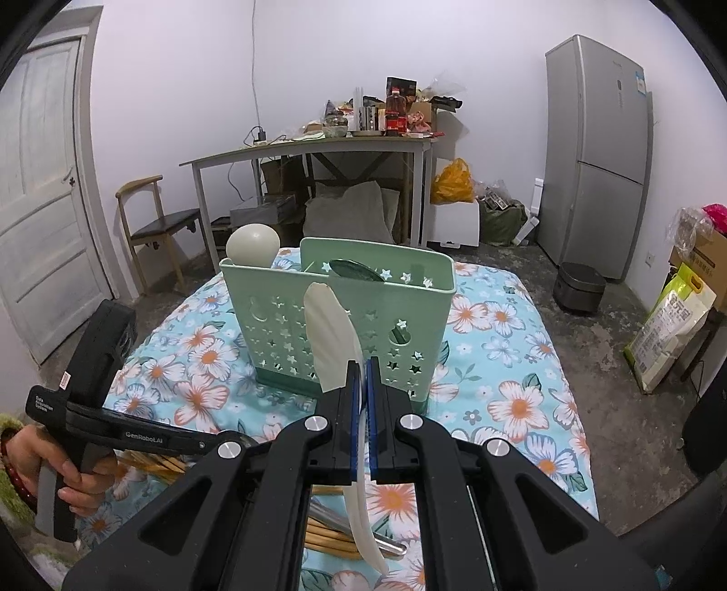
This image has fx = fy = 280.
- What's the camera depth reading for the point at (365, 71)? (in m) Roughly is fine.
- Around 1.6 m.
- Which has the larger depth value, the point at (220, 199) or the point at (173, 301)?
- The point at (220, 199).
- Tell me how far into the scene the point at (550, 245) sits, measured from the camera. (in m) Roughly is fine.
- Around 1.6 m.
- Range to the point at (284, 422)? (in m) Roughly is fine.
- Around 0.2 m.
- How far from the camera would you say the point at (551, 170) is? (in m) Roughly is fine.
- Around 1.5 m.
- How far away from the viewer does the point at (437, 200) sit? (in m) Roughly is fine.
- Around 1.7 m.
